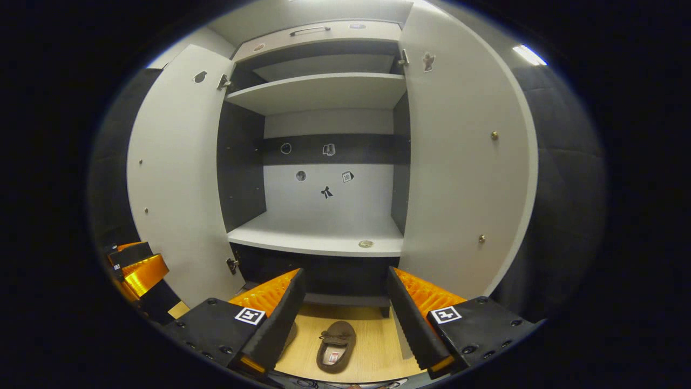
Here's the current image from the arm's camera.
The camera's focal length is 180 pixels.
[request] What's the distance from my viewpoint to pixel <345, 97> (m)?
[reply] 0.443 m, roughly.
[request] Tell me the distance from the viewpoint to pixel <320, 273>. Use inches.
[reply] About 20.8 in from the camera.
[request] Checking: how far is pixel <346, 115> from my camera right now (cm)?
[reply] 56.8 cm or so.
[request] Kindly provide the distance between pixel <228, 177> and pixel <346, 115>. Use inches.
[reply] About 18.4 in apart.
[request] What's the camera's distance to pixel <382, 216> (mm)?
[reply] That's 622 mm.
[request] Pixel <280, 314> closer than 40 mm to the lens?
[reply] No.
